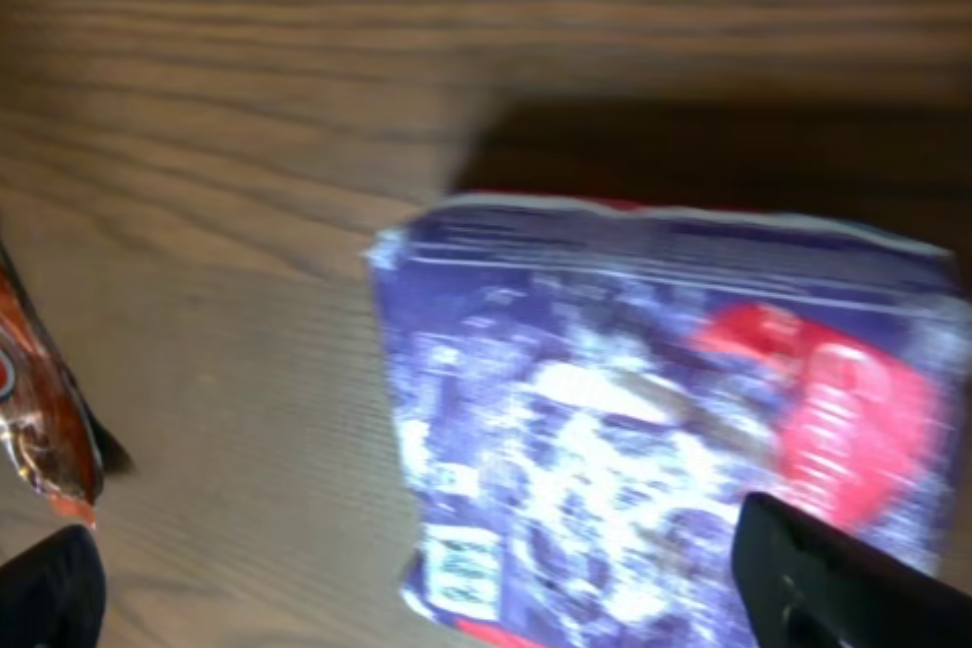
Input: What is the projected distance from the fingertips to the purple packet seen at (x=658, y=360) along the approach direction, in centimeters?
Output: 5.1 centimeters
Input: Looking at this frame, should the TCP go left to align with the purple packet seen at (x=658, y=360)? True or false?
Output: false
